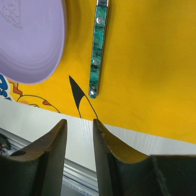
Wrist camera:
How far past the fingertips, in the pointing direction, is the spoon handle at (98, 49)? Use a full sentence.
The remaining forward travel before the fingers are even with the spoon handle at (98, 49) is 2.9 in.

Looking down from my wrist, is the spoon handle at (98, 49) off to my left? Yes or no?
no

